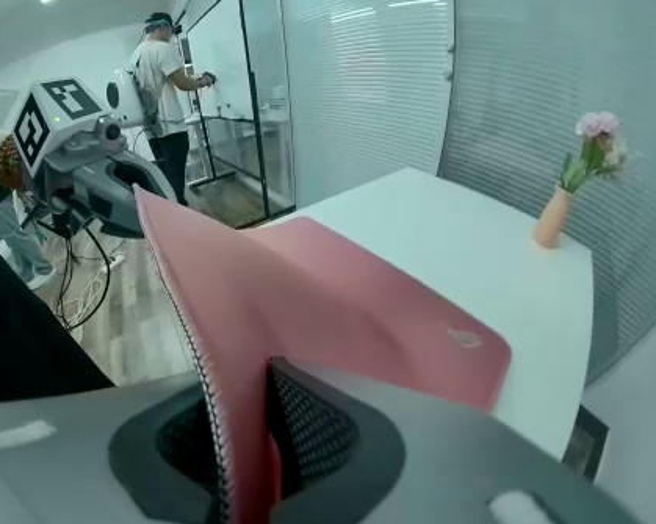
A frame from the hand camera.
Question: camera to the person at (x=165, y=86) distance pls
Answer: 1041 millimetres

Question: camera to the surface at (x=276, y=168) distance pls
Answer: 1986 millimetres

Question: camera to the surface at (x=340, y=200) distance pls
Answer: 585 millimetres

